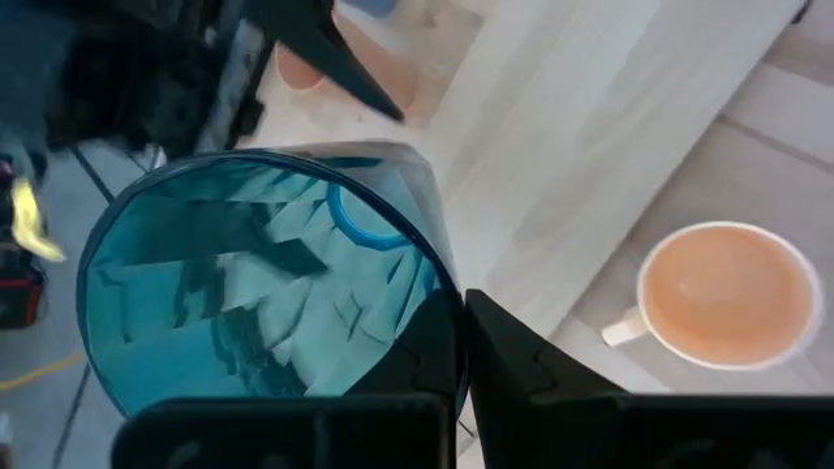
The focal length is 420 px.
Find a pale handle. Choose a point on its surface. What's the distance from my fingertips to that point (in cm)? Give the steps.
Where the fingertips would meet: at (459, 312), depth ≈ 11.0 cm
Pale handle: at (630, 327), depth ≈ 27.4 cm
Forward = object depth - fingertip depth = 27.4 - 11.0 = 16.4 cm
Right of the fingertips ≈ 12.7 cm
Down from the fingertips ≈ 3.9 cm
Straight-line distance = sqrt(forward^2 + right^2 + down^2) = sqrt(16.4^2 + 12.7^2 + 3.9^2) = 21.1 cm
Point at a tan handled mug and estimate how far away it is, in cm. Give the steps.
Location: (727, 308)
Opposite edges: (704, 364), (735, 223)
Apparent size = sqrt((735 - 704)^2 + (364 - 223)^2) = 144 px
Actual size ≈ 8.2 cm
Depth = focal length * actual size / apparent size = 420 * 8.2 / 144 = 23.9 cm
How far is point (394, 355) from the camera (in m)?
0.070
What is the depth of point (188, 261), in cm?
13.4
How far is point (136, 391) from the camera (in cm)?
11.9
